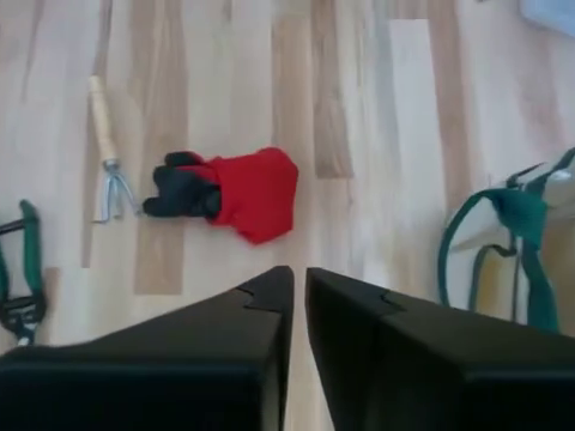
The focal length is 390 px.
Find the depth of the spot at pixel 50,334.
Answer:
about 34.9 cm
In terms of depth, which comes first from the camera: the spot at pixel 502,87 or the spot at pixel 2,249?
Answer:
the spot at pixel 2,249
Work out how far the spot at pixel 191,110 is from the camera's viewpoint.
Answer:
about 40.2 cm
